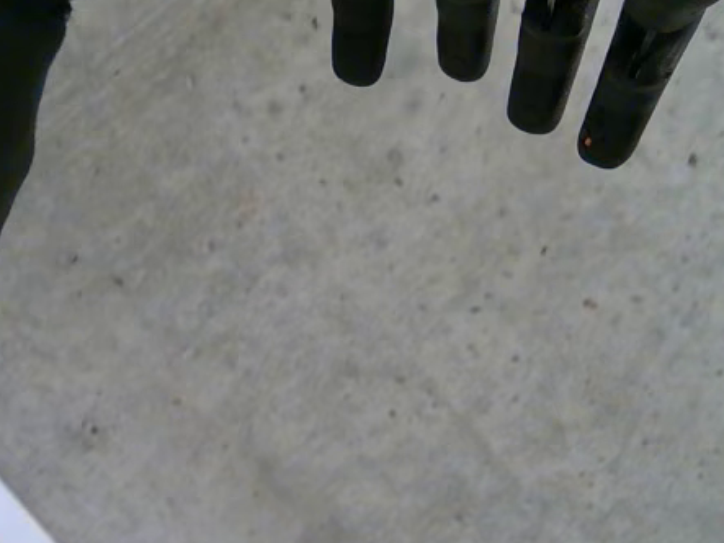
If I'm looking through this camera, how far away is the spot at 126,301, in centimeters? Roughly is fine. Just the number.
50
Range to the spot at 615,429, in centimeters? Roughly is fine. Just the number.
53
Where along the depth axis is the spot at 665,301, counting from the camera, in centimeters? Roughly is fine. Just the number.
54
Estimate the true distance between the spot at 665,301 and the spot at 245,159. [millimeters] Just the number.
366
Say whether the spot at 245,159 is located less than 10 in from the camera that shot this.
no
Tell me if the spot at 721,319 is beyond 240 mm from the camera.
yes
